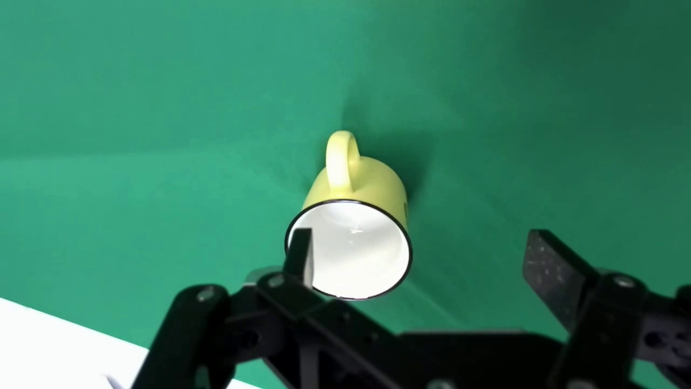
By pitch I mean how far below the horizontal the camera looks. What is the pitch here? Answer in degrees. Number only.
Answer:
57
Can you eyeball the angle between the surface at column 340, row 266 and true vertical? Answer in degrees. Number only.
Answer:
10
